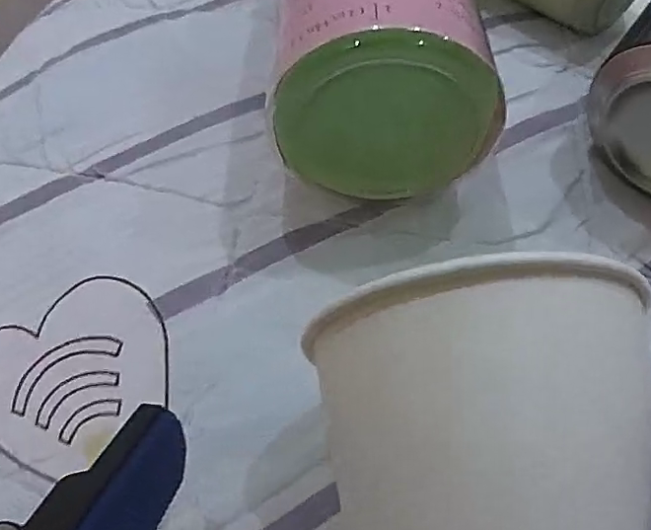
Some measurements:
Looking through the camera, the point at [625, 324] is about 98 mm away.
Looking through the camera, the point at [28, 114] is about 213 mm away.
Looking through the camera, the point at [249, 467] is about 145 mm away.
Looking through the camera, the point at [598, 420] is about 89 mm away.
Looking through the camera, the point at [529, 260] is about 94 mm away.
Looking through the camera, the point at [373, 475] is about 98 mm away.
